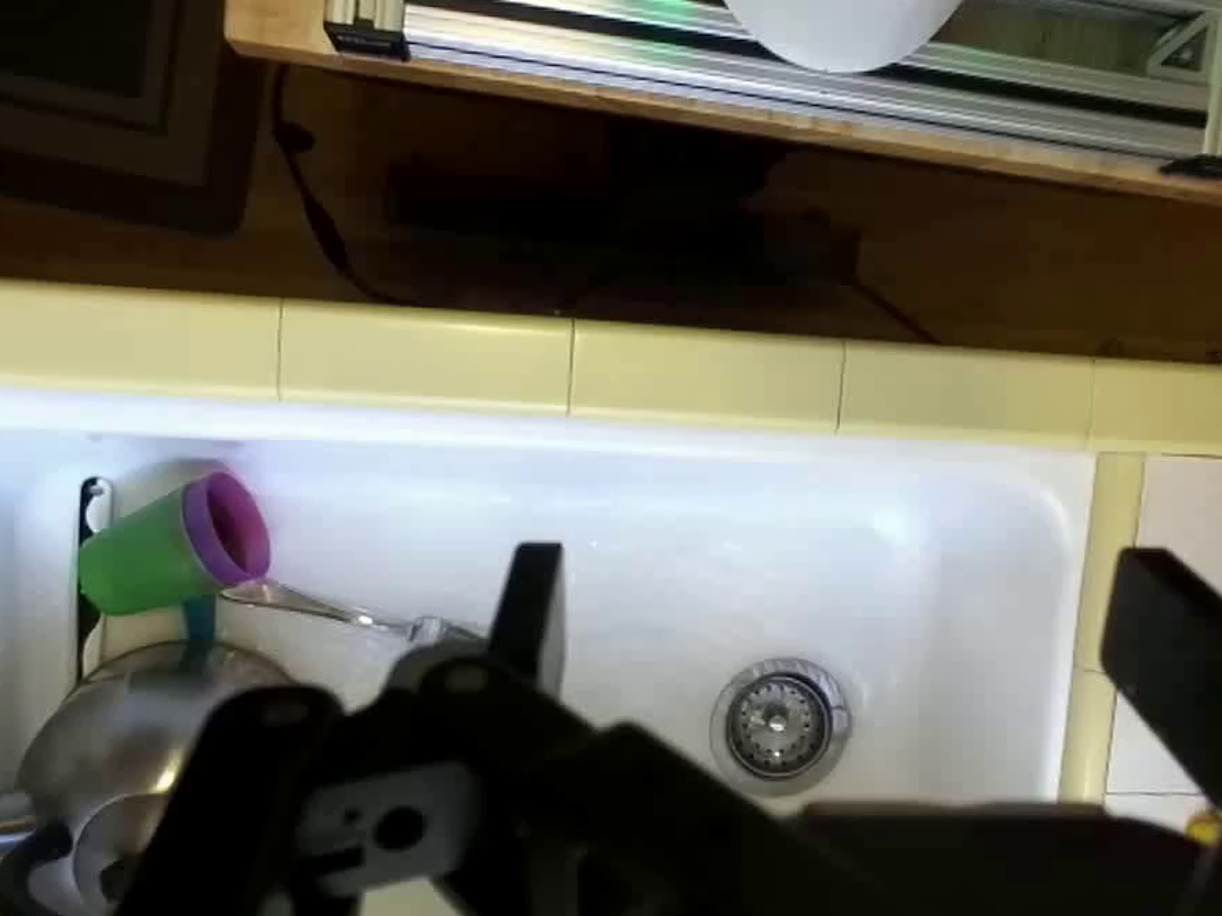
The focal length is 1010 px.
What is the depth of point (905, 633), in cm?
79.8
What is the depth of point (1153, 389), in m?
0.64
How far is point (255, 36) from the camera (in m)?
0.57
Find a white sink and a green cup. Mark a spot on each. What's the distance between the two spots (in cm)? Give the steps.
White sink: at (950, 582), depth ≈ 76.6 cm
Green cup: at (141, 553), depth ≈ 65.7 cm
Offset across the image ≈ 56.0 cm
Depth offset = 76.6 - 65.7 = 10.9 cm
Straight-line distance = sqrt(offset across the image^2 + depth offset^2) = sqrt(56.0^2 + 10.9^2) = 57.1 cm
